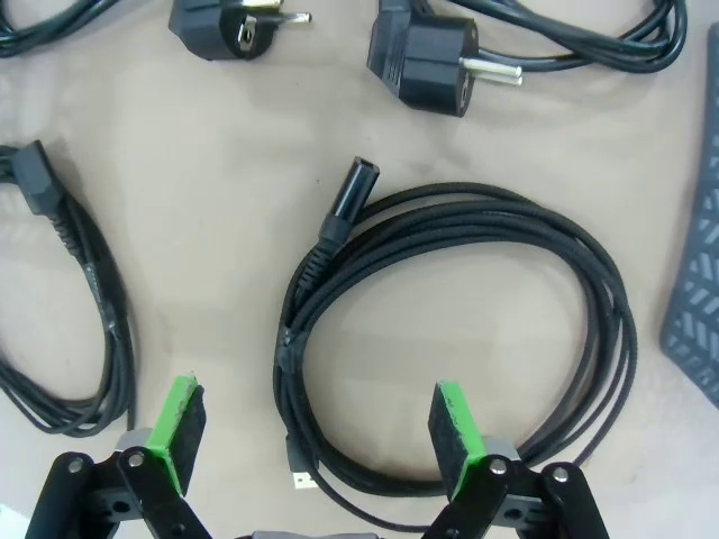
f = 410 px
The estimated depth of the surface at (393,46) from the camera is 12.1 cm.
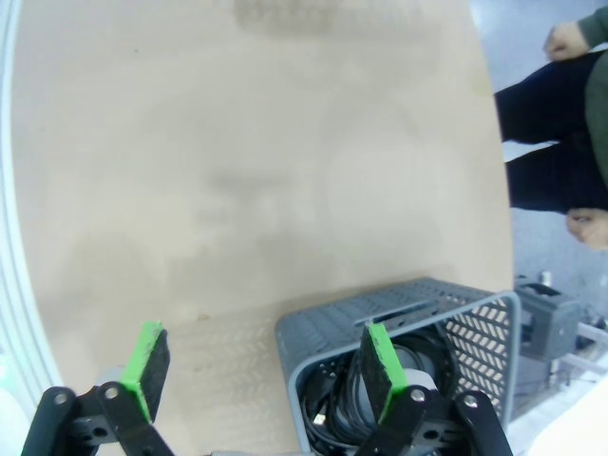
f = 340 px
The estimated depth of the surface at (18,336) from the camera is 29.6 cm.
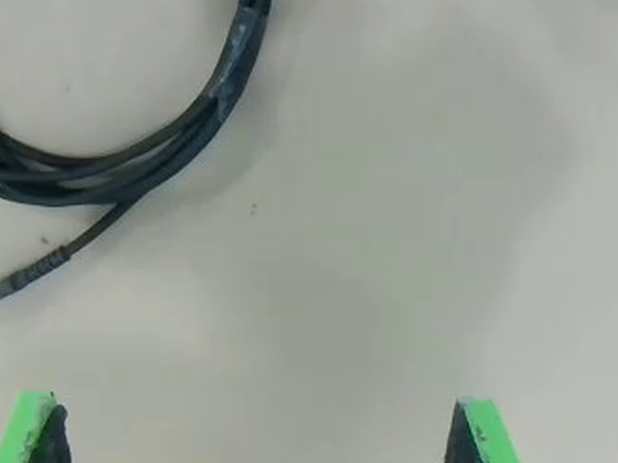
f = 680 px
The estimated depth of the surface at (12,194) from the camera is 24.5 cm.
